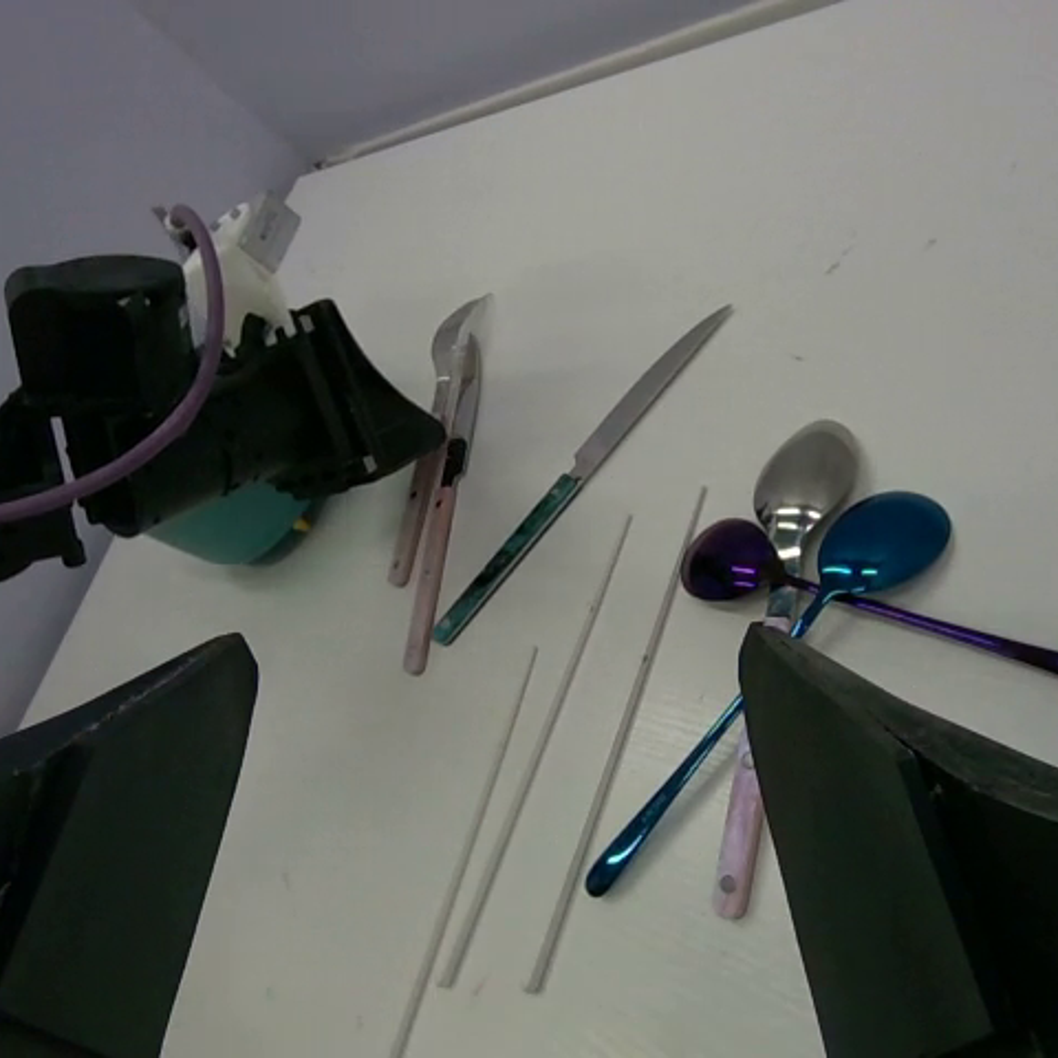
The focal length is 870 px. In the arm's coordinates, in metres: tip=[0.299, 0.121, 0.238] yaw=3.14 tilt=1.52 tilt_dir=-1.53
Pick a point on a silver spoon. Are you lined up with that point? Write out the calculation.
Silver spoon: at (810, 474)
Going straight down, the gripper lands at: (896, 890)
Offset right in the picture ≈ 0.012 m (measured in the arm's xy plane; from this camera angle, the point appears left of the landing spot)
Offset up in the picture ≈ 0.155 m
Picture right, in the arm's axes = (cos(yaw), sin(yaw)) = (cos(3.14), sin(3.14)) = (-1.000, 0.002)
Picture up, in the arm's axes = (-sin(yaw), cos(yaw)) = (-0.002, -1.000)
Move = offset right × picture right + offset up × picture up = 0.012 × (-1.000, 0.002) + 0.155 × (-0.002, -1.000) = (-0.012, -0.155) m
Goal = tip + move = (0.299, 0.121) + (-0.012, -0.155) = (0.287, -0.034) m
Distance to move = √((-0.012)² + (-0.155)²) = 0.155 m
Lined up (within 0.02 m)? 0.155 ≥ 0.02, so no
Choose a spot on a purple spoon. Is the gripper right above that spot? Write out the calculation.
Purple spoon: at (730, 560)
Going straight down, the gripper lands at: (896, 890)
Offset right in the picture ≈ -0.028 m
Offset up in the picture ≈ 0.131 m
Picture right, in the arm's axes = (cos(yaw), sin(yaw)) = (cos(3.14), sin(3.14)) = (-1.000, 0.002)
Picture up, in the arm's axes = (-sin(yaw), cos(yaw)) = (-0.002, -1.000)
Move = offset right × picture right + offset up × picture up = -0.028 × (-1.000, 0.002) + 0.131 × (-0.002, -1.000) = (0.028, -0.131) m
Goal = tip + move = (0.299, 0.121) + (0.028, -0.131) = (0.327, -0.010) m
Distance to move = √(0.028² + (-0.131)²) = 0.134 m
Lined up (within 0.02 m)? 0.134 ≥ 0.02, so no
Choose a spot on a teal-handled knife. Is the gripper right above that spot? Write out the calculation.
Teal-handled knife: at (627, 413)
Going straight down, the gripper lands at: (896, 890)
Offset right in the picture ≈ -0.072 m
Offset up in the picture ≈ 0.245 m
Picture right, in the arm's axes = (cos(yaw), sin(yaw)) = (cos(3.14), sin(3.14)) = (-1.000, 0.002)
Picture up, in the arm's axes = (-sin(yaw), cos(yaw)) = (-0.002, -1.000)
Move = offset right × picture right + offset up × picture up = -0.072 × (-1.000, 0.002) + 0.245 × (-0.002, -1.000) = (0.072, -0.245) m
Goal = tip + move = (0.299, 0.121) + (0.072, -0.245) = (0.371, -0.124) m
Distance to move = √(0.072² + (-0.245)²) = 0.255 m
Lined up (within 0.02 m)? 0.255 ≥ 0.02, so no
